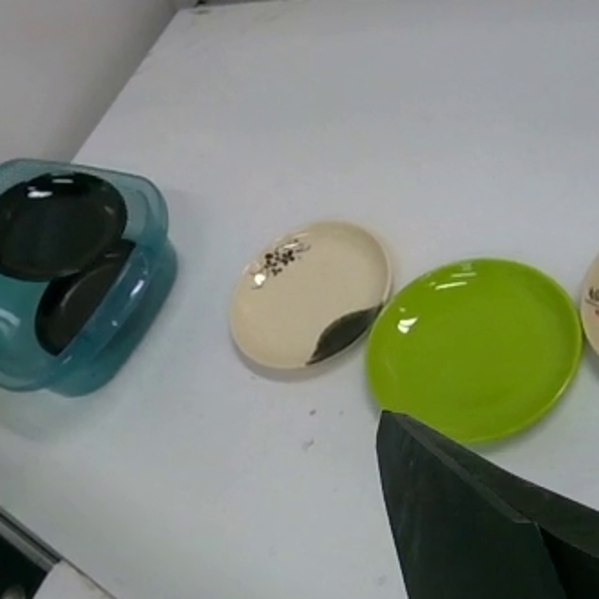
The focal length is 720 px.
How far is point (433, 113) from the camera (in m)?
0.666
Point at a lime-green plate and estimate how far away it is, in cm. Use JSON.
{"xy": [473, 351], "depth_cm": 51.9}
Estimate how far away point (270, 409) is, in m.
0.592
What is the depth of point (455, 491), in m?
0.104
